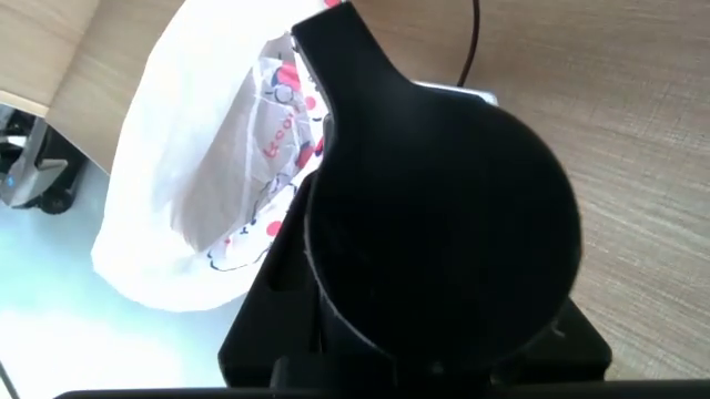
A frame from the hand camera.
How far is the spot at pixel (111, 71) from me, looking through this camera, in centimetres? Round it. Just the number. 54
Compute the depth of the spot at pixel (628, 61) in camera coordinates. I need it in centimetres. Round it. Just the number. 24
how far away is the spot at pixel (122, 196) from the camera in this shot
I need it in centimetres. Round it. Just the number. 37
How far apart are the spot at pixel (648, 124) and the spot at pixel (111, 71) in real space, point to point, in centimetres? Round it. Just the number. 66
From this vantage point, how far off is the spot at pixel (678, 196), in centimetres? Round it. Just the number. 22
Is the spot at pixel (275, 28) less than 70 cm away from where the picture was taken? Yep.
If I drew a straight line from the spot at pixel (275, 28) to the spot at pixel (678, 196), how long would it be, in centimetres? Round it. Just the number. 35
